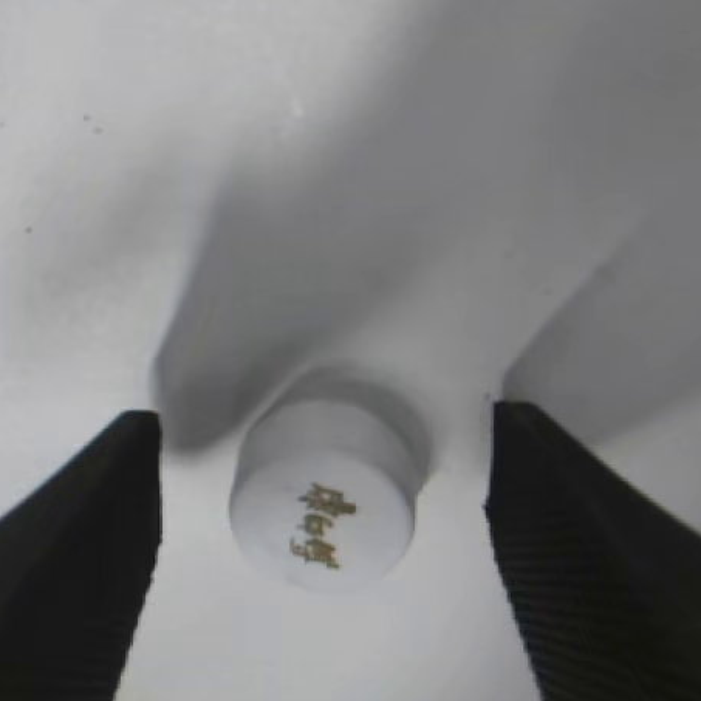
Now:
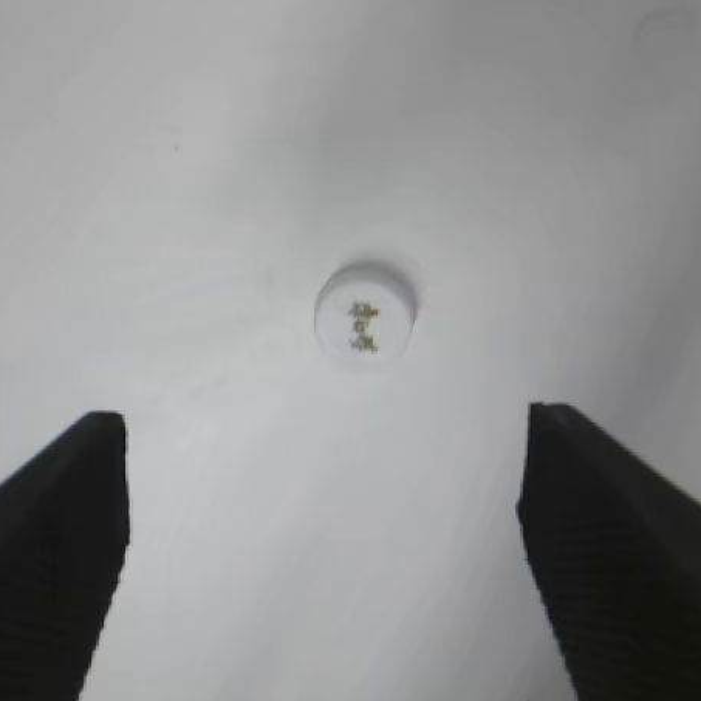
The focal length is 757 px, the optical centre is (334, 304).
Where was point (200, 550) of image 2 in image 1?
out of view
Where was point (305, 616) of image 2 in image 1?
out of view
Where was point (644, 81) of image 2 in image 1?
out of view
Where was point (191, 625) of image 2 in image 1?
out of view
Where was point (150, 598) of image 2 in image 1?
out of view
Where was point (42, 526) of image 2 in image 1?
on the gripper
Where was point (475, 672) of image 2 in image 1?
out of view
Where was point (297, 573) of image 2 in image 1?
out of view
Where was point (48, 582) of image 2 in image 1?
on the gripper
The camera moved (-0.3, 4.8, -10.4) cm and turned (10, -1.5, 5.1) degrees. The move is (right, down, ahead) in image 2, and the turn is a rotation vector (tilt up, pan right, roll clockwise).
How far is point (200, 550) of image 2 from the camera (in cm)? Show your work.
Match in image 1: out of view, so can't triangulate
Estimated depth ≈ 26.9 cm
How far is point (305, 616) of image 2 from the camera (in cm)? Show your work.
Match in image 1: out of view, so can't triangulate
Estimated depth ≈ 27.5 cm
